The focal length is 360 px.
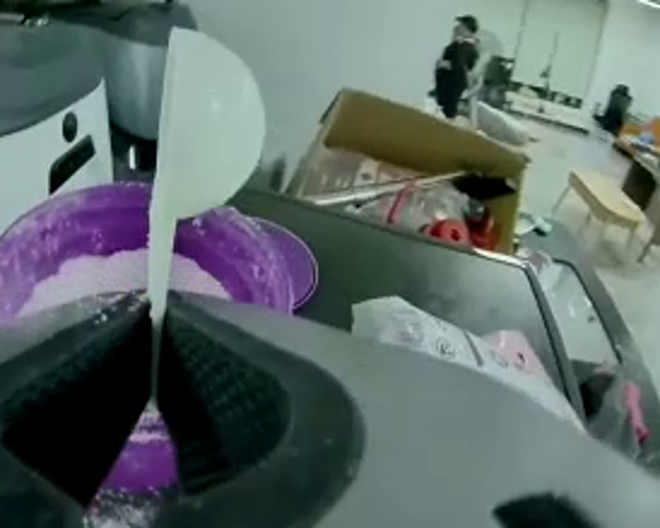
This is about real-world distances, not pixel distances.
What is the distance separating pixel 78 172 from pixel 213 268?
1.405 feet

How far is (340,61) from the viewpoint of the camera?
1.33m

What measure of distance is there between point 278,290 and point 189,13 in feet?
3.59

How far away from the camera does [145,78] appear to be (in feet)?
2.68

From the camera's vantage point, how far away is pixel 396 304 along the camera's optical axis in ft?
1.13

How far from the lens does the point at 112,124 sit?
0.86 m

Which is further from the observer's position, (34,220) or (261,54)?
(261,54)

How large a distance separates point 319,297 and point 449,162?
29.41 inches

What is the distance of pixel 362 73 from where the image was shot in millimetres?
1372

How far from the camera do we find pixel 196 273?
0.25 meters

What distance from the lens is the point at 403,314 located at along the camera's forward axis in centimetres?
33.7

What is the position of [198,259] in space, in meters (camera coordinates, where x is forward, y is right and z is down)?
(0.250, -0.088, 0.000)

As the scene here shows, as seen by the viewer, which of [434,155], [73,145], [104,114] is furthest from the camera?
[434,155]

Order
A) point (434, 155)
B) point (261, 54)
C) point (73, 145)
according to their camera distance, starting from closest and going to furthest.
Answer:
1. point (73, 145)
2. point (434, 155)
3. point (261, 54)

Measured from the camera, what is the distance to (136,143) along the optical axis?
3.022 ft

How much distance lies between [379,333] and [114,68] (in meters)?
0.92

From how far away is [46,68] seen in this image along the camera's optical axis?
0.34 meters

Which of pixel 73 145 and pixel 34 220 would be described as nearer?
pixel 34 220

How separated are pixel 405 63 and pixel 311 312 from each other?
1266mm

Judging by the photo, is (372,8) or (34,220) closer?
(34,220)

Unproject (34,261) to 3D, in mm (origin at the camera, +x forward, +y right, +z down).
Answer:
(181, -174, 13)

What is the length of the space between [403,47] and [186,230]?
54.44 inches

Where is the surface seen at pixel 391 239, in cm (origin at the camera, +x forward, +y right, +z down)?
(56.9, 8.8, -3.2)
